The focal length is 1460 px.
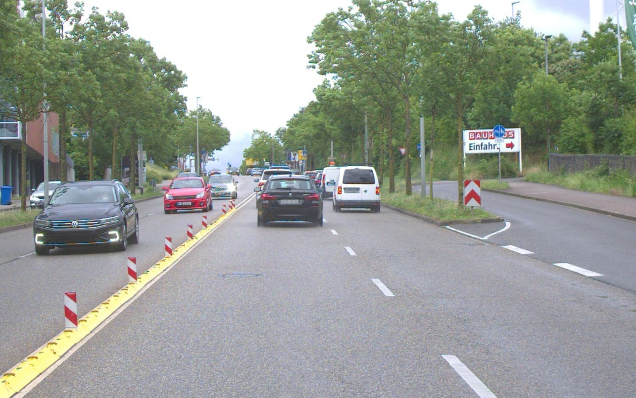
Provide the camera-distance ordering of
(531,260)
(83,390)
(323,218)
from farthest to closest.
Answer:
(323,218) → (531,260) → (83,390)

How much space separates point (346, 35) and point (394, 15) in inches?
89.0

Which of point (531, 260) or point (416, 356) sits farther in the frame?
point (531, 260)

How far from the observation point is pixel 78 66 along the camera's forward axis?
203 feet

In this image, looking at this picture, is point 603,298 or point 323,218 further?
point 323,218

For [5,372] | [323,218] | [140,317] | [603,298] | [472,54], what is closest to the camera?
[5,372]

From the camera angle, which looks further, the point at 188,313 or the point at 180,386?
the point at 188,313

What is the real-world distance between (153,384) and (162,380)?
268mm

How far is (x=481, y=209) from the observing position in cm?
4386

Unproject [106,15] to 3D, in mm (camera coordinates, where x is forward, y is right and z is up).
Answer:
(63495, -9238, 7938)

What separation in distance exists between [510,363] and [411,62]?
51141 millimetres

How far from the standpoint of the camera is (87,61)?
54709 millimetres

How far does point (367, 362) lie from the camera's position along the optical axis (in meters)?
12.1

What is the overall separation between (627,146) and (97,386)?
61.3 m

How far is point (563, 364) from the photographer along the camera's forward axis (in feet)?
39.5

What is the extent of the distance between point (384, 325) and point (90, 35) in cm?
5198

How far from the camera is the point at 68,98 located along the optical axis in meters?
55.8

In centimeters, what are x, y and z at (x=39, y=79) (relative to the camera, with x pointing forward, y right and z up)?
(5262, -1006, 431)

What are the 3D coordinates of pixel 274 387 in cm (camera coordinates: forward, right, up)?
(1063, -32, -136)

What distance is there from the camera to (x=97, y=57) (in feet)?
204

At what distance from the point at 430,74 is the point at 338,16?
457 inches

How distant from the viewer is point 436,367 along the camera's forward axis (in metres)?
11.8

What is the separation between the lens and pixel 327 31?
75.2m
